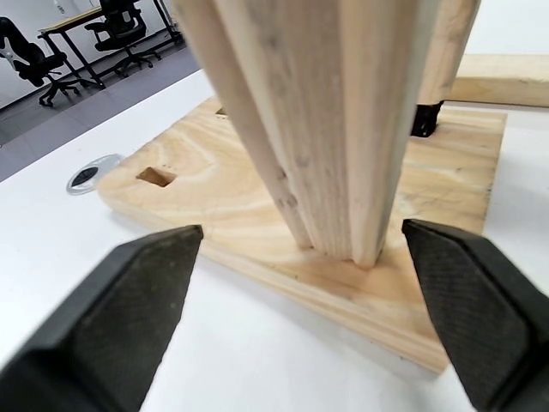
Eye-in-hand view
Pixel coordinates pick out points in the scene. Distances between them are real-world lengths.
Operator: How far do you reckon the spot at pixel (344, 373) is from the spot at pixel (338, 219)? Reply in plain English.
Robot: About 6.6 cm.
Operator: Estimate how far from the lens the spot at pixel (210, 118) is. Reply in plain English.
Robot: Estimated at 23.9 cm.
Operator: How far into the scene is the spot at pixel (286, 328), counting from the camera? Reply in plain English.
Robot: Roughly 12.1 cm.
Operator: What depth does the camera see the spot at pixel (244, 372) at? Reply in plain English.
Robot: Roughly 11.2 cm.
Operator: Quick one: depth of the spot at pixel (289, 215)? Reply in plain English.
Robot: It's about 9.6 cm away.
Operator: Which of the spot at pixel (185, 125) and the spot at pixel (338, 219) is the camera farther from? Reply in plain English.
Robot: I'd go with the spot at pixel (185, 125).
Operator: Is the separation between the spot at pixel (344, 373) and the camera under 5 cm?
Robot: No.
